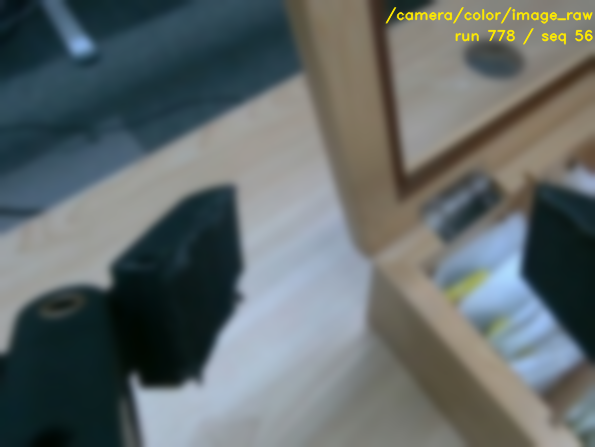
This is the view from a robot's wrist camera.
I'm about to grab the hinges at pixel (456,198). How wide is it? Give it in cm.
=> Best guess: 1.7 centimetres.
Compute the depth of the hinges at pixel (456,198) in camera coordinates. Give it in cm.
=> 17.2 centimetres.
